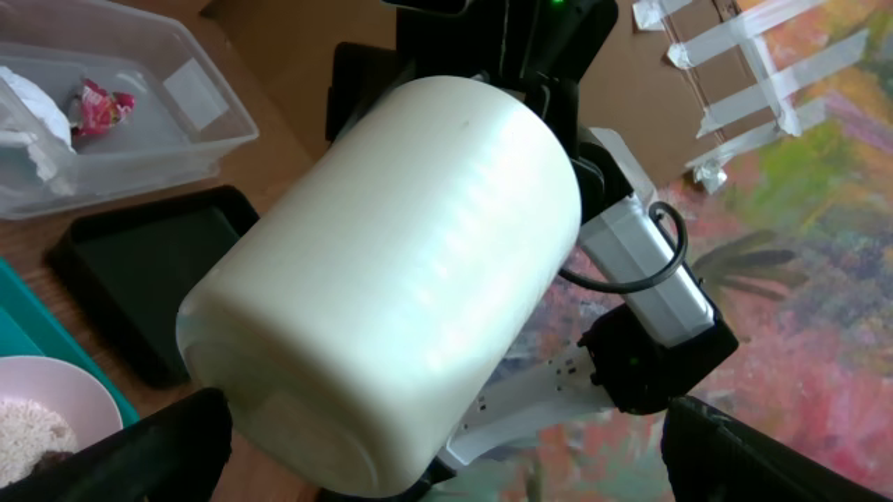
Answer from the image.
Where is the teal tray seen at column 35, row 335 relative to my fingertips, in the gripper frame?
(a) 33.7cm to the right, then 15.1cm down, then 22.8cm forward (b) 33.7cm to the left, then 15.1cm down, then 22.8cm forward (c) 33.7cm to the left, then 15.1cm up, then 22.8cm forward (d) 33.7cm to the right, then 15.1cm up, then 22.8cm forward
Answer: b
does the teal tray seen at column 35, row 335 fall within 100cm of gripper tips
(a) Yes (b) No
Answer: a
